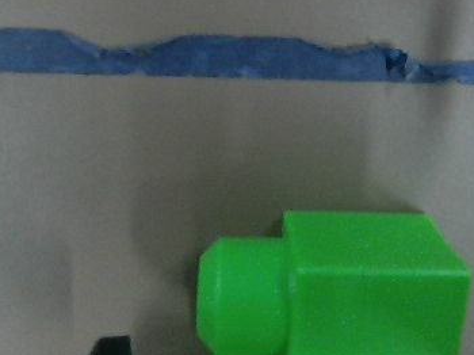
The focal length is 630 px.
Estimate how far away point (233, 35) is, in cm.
14.7
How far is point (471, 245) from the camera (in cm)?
16.6
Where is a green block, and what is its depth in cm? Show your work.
Pixel: (329, 321)
Edges: (198, 329), (461, 329)
Size in the image = 461 - 198 = 263 px
Actual size: about 5.7 cm
Depth = focal length * actual size / size in the image = 630 * 5.7 / 263 = 13.7 cm
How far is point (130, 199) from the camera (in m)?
0.155
